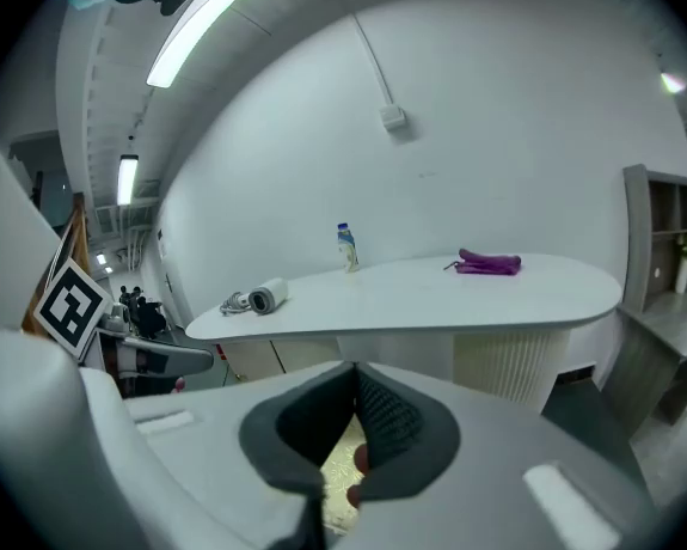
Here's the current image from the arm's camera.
- straight-line distance the spot at (x=249, y=197) to the spot at (x=327, y=324) (centimeters): 119
- the spot at (x=440, y=325) depth estimate (centimeters): 22
- camera depth of the spot at (x=327, y=324) (centimeters): 32
- the spot at (x=373, y=170) camera distance (centimeters): 71
- viewer distance to the spot at (x=249, y=197) (centimeters): 113
- depth to the spot at (x=313, y=252) (centimeters): 97
- the spot at (x=345, y=317) z distance from camera (centimeters): 33
